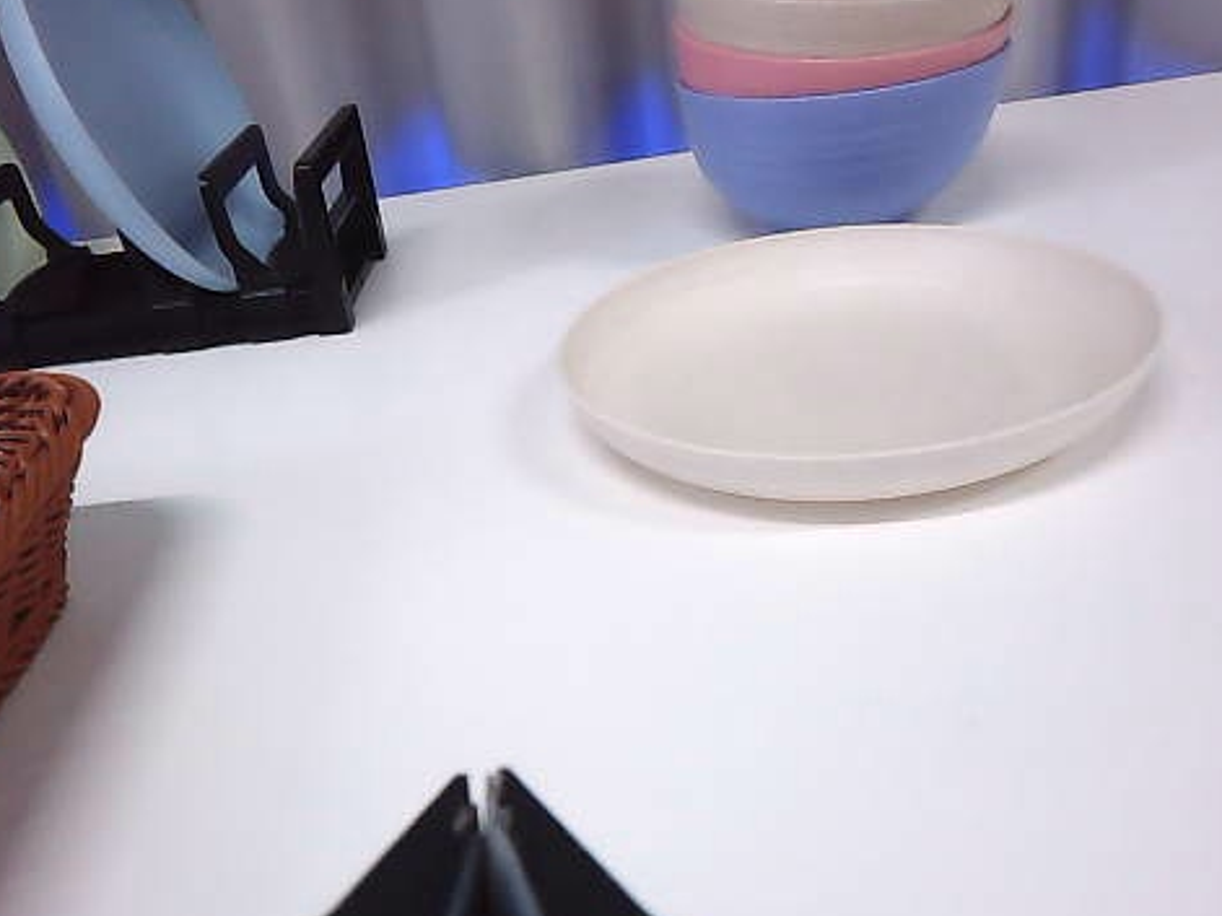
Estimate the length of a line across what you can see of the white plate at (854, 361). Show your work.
Actual span ≈ 18.9 cm
Edges: (570, 380), (1155, 346)
Span in the image = √((1155 − 570)² + (380 − 346)²) = 586 px
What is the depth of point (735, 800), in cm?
27.3
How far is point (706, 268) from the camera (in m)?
0.492
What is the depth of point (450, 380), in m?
0.503
